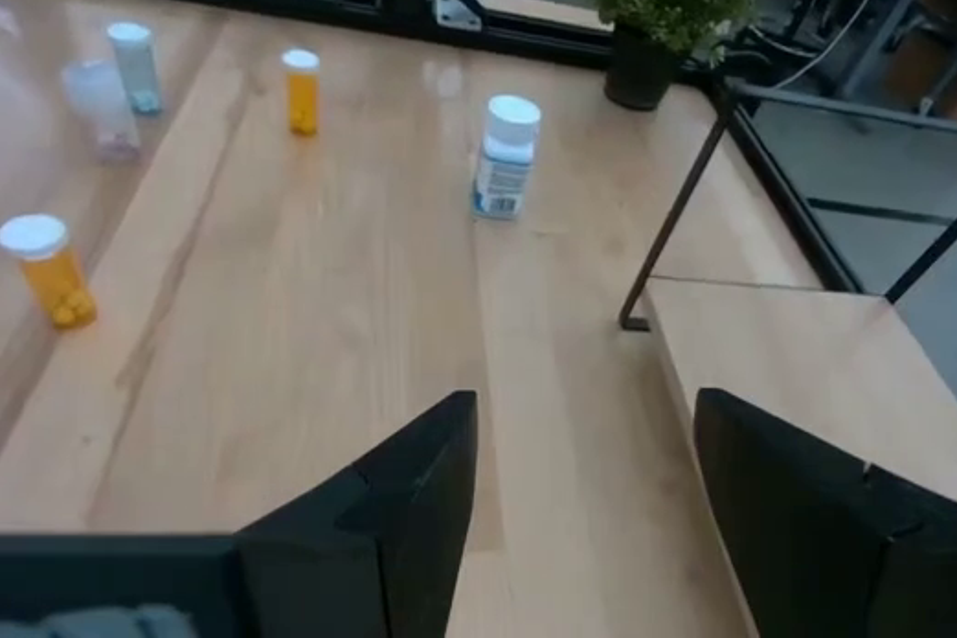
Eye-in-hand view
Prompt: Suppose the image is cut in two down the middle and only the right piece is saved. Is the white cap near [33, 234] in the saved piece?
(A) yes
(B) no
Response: (B)

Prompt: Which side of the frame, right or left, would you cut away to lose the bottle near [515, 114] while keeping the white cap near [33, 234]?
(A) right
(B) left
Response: (A)

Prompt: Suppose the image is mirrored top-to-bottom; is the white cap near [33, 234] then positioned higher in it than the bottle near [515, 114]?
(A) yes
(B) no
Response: (A)

